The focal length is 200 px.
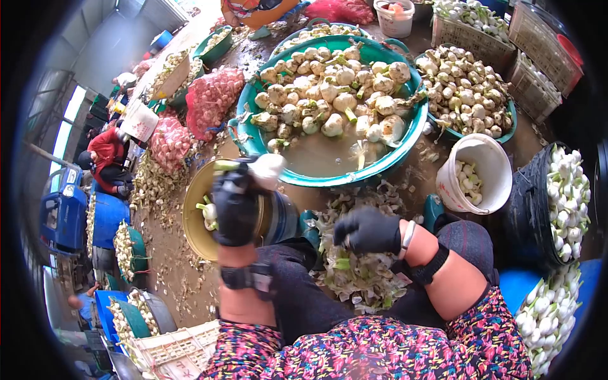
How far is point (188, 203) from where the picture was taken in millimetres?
557

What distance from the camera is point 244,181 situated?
10.37 inches

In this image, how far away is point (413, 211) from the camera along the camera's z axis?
68.6cm

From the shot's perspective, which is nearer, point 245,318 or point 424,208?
point 245,318

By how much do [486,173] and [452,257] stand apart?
22.61 inches

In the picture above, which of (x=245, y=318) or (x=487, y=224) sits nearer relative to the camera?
(x=245, y=318)

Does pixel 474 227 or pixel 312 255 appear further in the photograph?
pixel 312 255

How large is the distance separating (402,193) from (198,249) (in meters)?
0.74

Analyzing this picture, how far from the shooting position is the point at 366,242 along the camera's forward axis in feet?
0.86

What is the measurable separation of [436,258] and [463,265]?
4.8 cm

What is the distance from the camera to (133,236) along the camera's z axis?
917 millimetres

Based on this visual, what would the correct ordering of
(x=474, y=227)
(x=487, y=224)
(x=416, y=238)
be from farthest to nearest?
1. (x=487, y=224)
2. (x=474, y=227)
3. (x=416, y=238)

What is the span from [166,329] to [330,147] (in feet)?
4.43

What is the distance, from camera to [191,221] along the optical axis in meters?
0.55

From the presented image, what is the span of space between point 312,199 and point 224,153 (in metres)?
0.61

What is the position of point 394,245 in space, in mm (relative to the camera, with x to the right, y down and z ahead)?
(111, 77, 244)

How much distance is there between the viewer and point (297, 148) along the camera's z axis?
0.52 meters

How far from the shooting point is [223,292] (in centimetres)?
26.2

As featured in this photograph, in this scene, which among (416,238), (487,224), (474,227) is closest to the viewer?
(416,238)

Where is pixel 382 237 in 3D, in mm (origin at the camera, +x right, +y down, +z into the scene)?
(90, 64, 245)

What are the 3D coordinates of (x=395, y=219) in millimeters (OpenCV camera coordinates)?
(114, 43, 256)

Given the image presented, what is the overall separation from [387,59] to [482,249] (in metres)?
0.59

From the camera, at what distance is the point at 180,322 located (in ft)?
2.64
